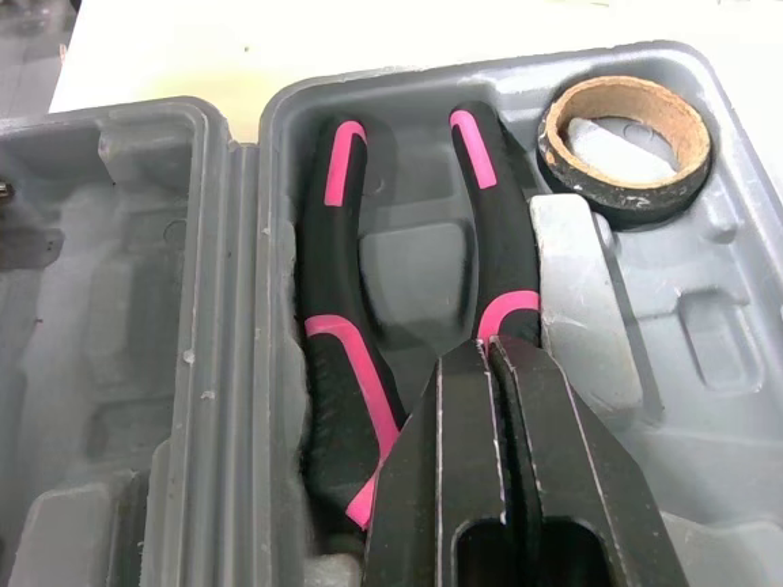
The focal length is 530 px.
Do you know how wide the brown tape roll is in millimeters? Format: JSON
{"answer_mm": 38}
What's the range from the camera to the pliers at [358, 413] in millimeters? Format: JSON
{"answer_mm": 92}
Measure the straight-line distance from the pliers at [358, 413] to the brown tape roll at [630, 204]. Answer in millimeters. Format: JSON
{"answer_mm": 73}
